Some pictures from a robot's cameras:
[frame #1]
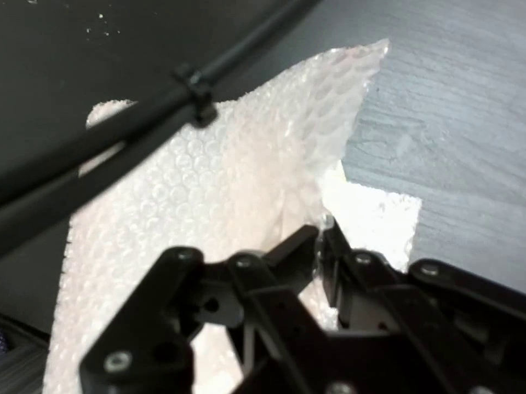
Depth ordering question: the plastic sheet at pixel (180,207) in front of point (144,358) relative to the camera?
Nope

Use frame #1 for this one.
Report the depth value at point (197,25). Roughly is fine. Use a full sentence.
The camera sees point (197,25) at a depth of 334 mm.

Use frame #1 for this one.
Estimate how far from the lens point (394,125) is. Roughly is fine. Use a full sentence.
The distance between the lens and point (394,125) is 329 mm.

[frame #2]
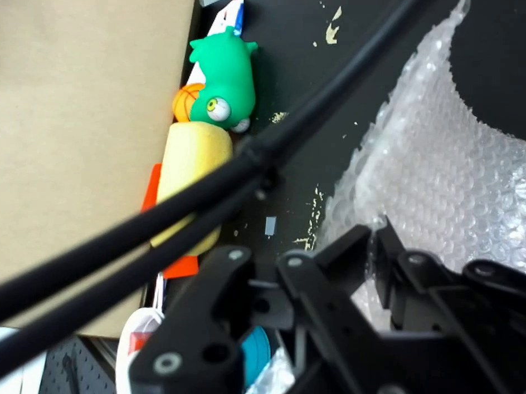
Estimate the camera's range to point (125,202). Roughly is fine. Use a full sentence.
Point (125,202) appears at a camera distance of 587 mm.

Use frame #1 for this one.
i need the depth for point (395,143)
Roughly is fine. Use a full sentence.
From the lens, point (395,143) is about 329 mm away.

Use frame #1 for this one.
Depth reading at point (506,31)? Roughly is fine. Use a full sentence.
Seen from the camera, point (506,31) lies at a depth of 329 mm.

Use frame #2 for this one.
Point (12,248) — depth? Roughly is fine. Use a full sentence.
The picture puts point (12,248) at a depth of 546 mm.

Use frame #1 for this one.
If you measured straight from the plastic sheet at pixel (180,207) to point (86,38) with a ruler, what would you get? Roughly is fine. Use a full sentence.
Point (86,38) lies at a distance from the plastic sheet at pixel (180,207) of about 174 mm.

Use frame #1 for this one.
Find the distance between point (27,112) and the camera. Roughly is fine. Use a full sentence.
Point (27,112) lies at roughly 336 mm from the camera.

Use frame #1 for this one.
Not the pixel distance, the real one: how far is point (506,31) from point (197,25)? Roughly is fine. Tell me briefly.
Straight-line distance, point (506,31) to point (197,25): 246 mm.

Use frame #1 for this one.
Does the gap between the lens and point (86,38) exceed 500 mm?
Nope

